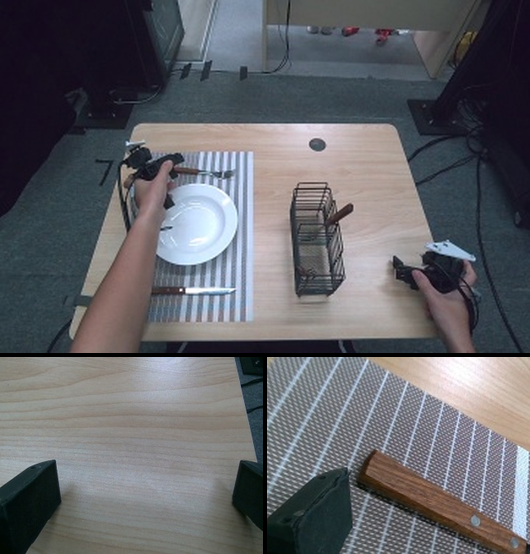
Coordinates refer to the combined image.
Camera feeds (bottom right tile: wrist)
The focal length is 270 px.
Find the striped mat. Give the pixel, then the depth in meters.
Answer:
[294,426], 0.128 meters

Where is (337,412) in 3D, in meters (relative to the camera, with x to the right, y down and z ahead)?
(-0.030, -0.021, 0.139)

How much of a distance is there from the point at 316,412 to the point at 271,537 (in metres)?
0.081

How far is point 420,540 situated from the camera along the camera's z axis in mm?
128

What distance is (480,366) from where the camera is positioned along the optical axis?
7.85 inches

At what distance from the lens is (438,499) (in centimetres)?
12.8

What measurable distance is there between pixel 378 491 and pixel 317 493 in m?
0.051

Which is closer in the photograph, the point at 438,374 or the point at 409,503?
the point at 409,503

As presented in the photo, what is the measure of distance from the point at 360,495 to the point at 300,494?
0.050 m

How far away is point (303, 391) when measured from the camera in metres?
0.136

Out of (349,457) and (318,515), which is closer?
(318,515)

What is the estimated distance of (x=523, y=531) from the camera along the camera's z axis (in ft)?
0.503

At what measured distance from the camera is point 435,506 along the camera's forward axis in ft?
0.413

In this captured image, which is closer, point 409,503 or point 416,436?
point 409,503

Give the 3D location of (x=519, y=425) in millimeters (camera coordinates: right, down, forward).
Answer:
(91, -23, 192)

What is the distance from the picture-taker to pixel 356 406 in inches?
5.67

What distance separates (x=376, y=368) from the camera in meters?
0.159

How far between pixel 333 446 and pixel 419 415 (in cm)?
5.4
